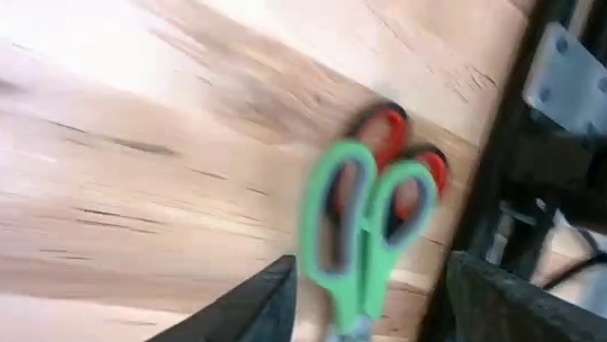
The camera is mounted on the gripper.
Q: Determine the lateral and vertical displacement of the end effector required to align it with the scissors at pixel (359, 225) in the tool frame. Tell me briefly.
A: Go 0.1 inches to the right and 1.1 inches down.
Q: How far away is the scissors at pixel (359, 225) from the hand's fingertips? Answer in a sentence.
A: Right now, the scissors at pixel (359, 225) are 3.8 inches from the gripper tips.
